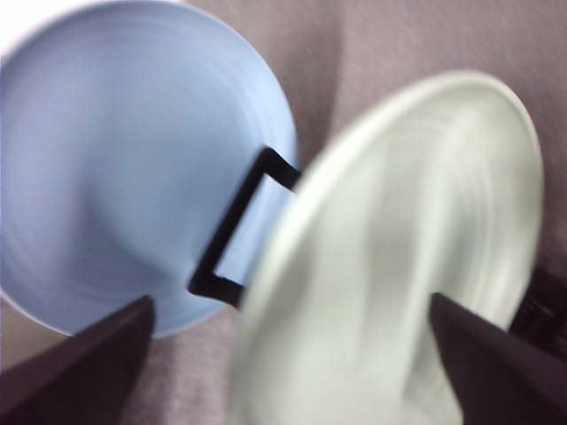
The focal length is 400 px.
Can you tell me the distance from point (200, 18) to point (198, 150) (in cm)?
8.0

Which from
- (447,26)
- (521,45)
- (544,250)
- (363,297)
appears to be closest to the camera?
(363,297)

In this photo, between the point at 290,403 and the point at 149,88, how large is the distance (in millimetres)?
186

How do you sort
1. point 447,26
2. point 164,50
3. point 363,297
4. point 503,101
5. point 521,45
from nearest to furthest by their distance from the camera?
point 363,297 < point 503,101 < point 164,50 < point 521,45 < point 447,26

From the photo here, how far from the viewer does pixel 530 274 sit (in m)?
0.24

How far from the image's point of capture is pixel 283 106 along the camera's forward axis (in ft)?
0.88

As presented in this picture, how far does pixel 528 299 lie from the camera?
239mm

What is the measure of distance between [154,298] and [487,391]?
8.86 inches

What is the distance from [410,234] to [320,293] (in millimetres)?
59

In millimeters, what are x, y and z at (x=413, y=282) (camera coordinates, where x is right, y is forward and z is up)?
(57, 189, -34)

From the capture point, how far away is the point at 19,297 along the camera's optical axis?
207 mm

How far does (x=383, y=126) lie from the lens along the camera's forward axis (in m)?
0.14

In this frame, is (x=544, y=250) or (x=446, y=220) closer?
(x=446, y=220)

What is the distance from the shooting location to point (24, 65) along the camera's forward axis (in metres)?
0.18

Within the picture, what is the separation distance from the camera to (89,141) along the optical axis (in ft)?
0.73

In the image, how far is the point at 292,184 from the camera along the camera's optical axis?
28.8cm

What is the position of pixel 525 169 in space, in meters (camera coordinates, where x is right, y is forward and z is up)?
(0.128, 0.220, 0.023)

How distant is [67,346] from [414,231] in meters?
0.14

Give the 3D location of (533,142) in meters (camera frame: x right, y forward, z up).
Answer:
(0.133, 0.221, 0.038)

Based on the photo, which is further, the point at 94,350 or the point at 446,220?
the point at 446,220

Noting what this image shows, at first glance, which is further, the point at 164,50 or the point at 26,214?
the point at 164,50

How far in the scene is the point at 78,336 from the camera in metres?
0.09

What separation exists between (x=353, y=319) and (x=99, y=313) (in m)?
0.16
